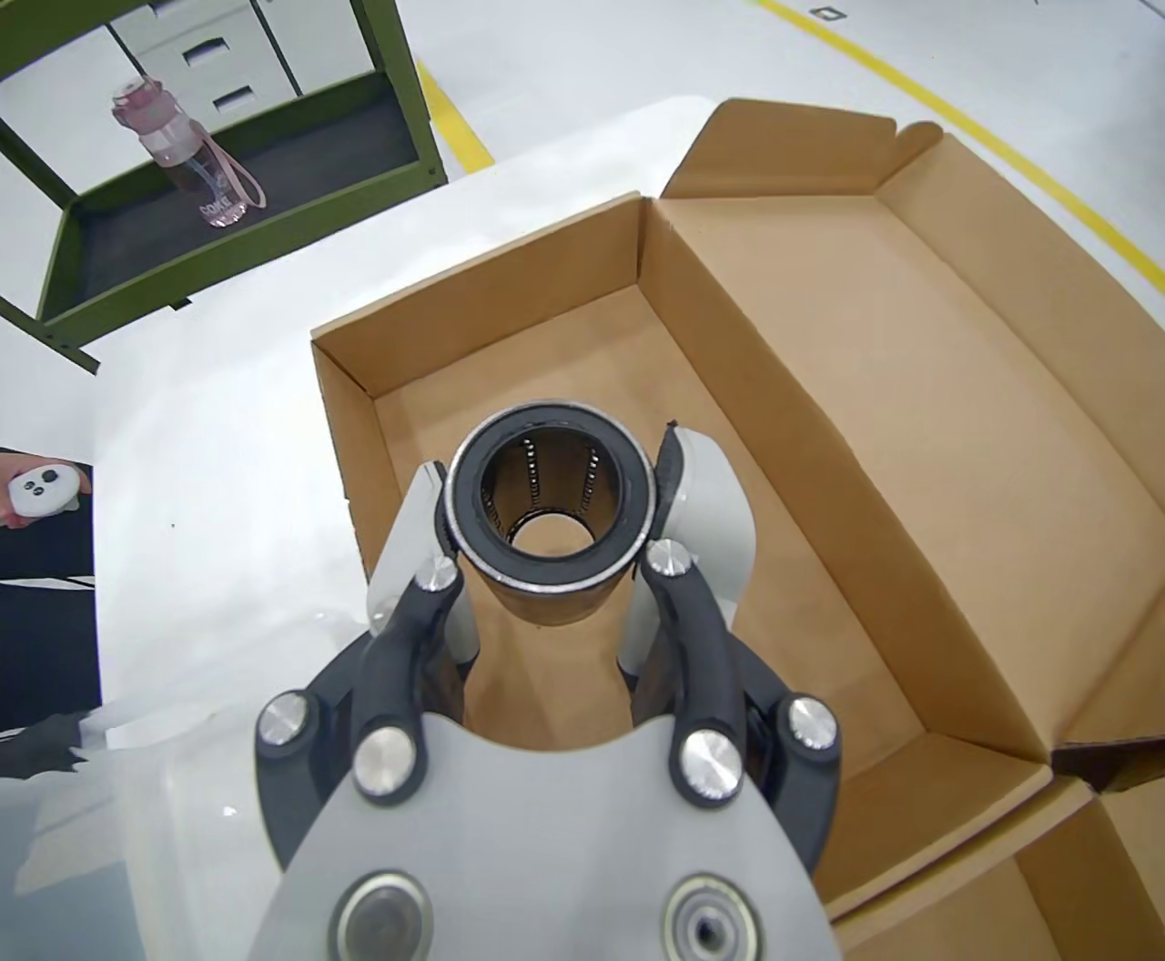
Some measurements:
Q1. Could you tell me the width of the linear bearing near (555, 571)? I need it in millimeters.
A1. 51

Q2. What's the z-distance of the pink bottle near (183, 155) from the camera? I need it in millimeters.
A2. 603

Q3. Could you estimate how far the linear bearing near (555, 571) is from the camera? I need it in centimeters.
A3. 10.1

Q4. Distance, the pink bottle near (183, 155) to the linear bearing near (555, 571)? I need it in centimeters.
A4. 90.2

